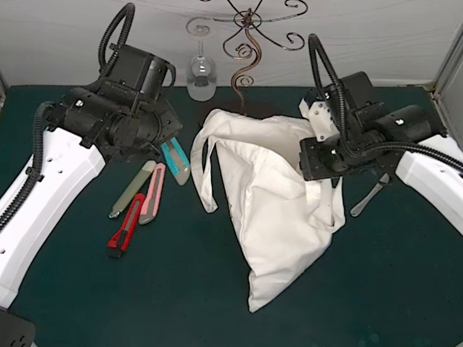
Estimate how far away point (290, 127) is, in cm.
84.2
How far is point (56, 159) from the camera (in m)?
0.48
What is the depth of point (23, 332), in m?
0.46
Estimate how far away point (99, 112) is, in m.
0.51
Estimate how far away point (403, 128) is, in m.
0.56
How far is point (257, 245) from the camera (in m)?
0.81
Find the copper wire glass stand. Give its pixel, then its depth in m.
(241, 43), 0.855 m
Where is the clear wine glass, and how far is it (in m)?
(199, 74), 0.970 m
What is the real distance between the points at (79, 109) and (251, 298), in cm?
52.6
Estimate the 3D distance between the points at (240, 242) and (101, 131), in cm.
40.3
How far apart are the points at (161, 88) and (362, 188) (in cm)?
61.9
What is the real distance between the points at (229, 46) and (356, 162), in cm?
33.5
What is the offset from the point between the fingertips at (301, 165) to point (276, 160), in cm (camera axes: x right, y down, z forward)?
-5.5, -1.3, -6.0
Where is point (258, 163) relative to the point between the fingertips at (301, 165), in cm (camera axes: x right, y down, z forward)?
-8.4, -0.8, -6.2
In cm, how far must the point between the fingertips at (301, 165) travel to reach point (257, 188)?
11.0
